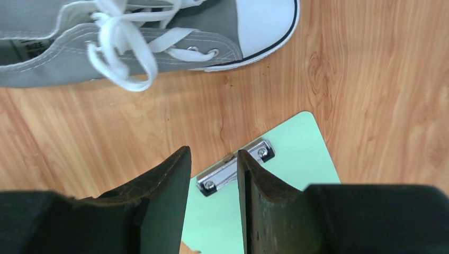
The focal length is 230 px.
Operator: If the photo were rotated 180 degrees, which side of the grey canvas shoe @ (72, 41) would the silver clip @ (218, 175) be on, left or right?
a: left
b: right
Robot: a
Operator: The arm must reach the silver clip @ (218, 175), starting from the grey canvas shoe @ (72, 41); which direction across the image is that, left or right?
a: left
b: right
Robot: b
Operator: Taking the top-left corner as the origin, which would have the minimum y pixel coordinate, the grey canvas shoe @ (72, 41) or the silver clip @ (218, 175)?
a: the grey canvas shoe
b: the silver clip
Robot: a
